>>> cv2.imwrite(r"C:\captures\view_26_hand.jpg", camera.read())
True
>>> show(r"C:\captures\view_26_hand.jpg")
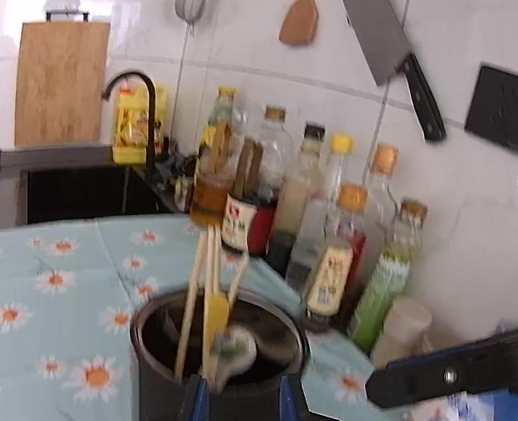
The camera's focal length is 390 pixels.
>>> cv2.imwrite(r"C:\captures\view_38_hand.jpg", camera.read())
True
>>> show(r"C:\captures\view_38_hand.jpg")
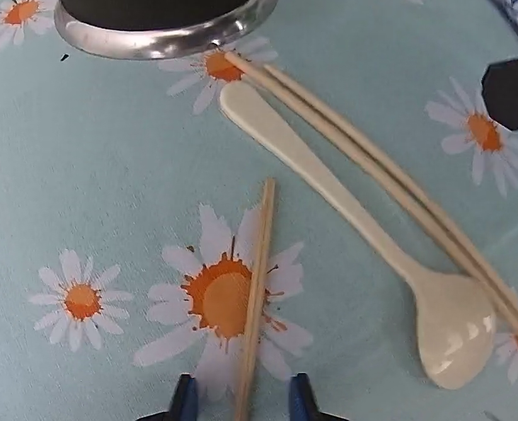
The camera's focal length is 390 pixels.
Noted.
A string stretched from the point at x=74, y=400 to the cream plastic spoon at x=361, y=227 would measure 12.4 centimetres.
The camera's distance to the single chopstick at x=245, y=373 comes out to 12.3 centimetres.
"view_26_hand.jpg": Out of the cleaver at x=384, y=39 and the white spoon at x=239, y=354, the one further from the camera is the cleaver.
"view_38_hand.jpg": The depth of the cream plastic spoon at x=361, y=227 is 14.6 centimetres.
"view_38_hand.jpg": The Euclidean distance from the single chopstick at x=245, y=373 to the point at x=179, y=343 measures 2.5 centimetres.
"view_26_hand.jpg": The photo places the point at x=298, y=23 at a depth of 66.4 centimetres.
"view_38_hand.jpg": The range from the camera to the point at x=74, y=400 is 11.3 centimetres.
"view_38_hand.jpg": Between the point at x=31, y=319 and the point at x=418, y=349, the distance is 14.7 centimetres.
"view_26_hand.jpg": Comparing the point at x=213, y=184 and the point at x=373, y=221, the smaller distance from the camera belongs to the point at x=373, y=221.
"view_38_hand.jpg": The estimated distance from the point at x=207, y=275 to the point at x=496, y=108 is 11.1 centimetres.
